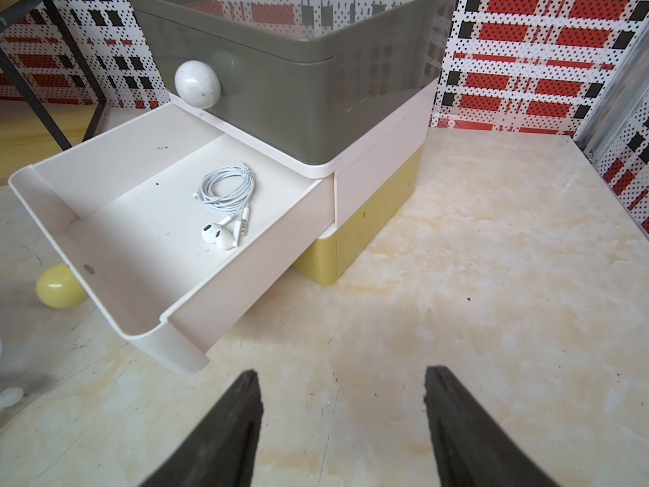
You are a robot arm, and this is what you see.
With columns numbered from the left edge, is the column shift that would bring the yellow knob at <61, 292> to the centre negative or positive?
a. positive
b. negative
Answer: a
Trimming the image upward from its lower edge, which of the yellow knob at <61, 292> or the white knob at <196, 80> is the first to be trimmed off?
a. the yellow knob
b. the white knob
Answer: a
Reading the photo as a north-up map, which of the yellow knob at <61, 292> or the white knob at <196, 80> would you reach first when walking in from its southern edge?
a. the white knob
b. the yellow knob
Answer: b
